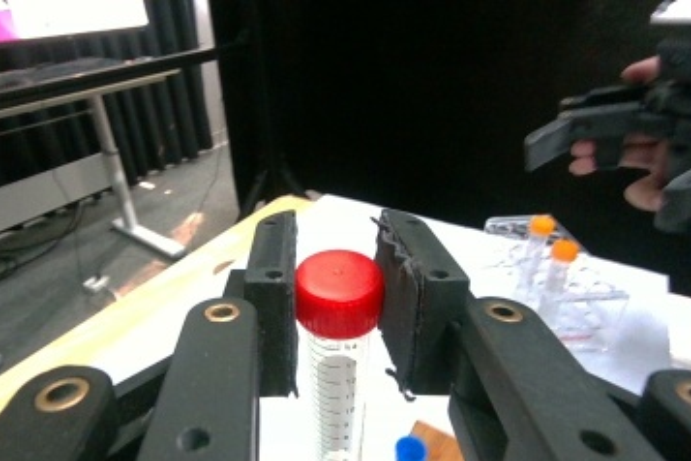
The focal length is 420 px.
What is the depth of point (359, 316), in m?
0.088
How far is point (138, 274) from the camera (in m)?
1.691
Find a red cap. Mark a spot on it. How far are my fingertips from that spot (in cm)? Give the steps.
Where the fingertips would meet: pixel (333, 261), depth ≈ 11.4 cm
Red cap: pixel (339, 277), depth ≈ 9.2 cm
Forward = object depth - fingertip depth = 9.2 - 11.4 = -2.2 cm
Right of the fingertips ≈ 0.0 cm
Down from the fingertips ≈ 0.2 cm
Total distance = sqrt(forward^2 + right^2 + down^2) = sqrt((-2.2)^2 + 0.0^2 + 0.2^2) = 2.2 cm
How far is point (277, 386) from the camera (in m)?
0.082
